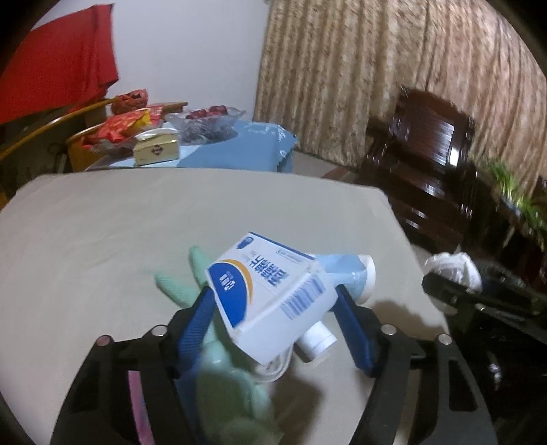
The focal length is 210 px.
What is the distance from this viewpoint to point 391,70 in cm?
117.8

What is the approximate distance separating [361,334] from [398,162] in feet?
5.068

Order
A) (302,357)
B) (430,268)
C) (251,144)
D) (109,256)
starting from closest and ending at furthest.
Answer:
(430,268) < (302,357) < (109,256) < (251,144)

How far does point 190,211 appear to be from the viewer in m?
0.302

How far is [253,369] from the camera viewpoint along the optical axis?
0.121 m

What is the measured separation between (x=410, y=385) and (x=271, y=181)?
1.276 ft

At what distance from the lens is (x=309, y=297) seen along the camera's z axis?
3.75 inches

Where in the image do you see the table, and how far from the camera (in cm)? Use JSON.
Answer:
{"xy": [103, 233], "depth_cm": 24.4}

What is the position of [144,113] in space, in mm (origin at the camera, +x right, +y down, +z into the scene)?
(-409, -378, 485)

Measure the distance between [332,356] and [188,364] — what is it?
0.467ft

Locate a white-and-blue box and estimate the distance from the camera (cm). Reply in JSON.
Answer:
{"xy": [270, 294], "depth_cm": 9.6}

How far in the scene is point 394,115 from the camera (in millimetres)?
1255

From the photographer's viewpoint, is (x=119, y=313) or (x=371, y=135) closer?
(x=119, y=313)

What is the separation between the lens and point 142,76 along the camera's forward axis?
39.07 inches

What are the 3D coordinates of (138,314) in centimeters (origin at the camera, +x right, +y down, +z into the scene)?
(-13.5, 8.1, 16.7)

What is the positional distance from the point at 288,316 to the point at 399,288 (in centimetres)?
20.4

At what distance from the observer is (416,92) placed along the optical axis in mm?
1087

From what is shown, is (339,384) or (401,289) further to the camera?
(401,289)

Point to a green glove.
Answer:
(185, 284)

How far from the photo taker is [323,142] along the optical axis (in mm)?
1973
